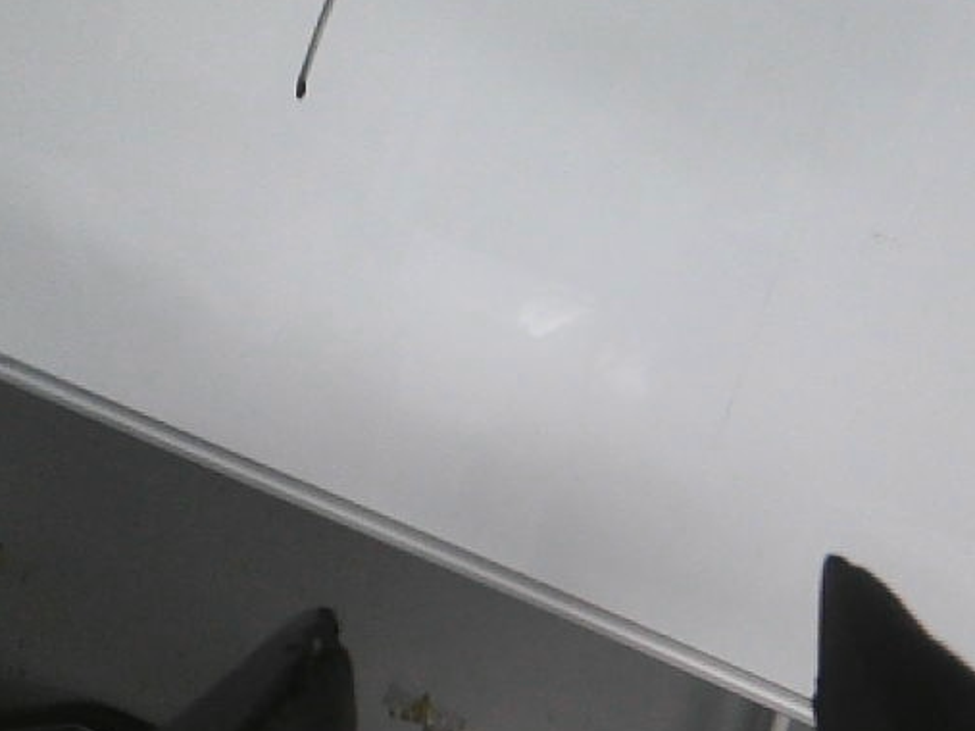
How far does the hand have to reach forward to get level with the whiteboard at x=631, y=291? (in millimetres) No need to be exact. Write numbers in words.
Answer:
two hundred seventy-nine millimetres
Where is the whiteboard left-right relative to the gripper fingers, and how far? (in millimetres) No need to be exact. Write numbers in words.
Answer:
right by nineteen millimetres
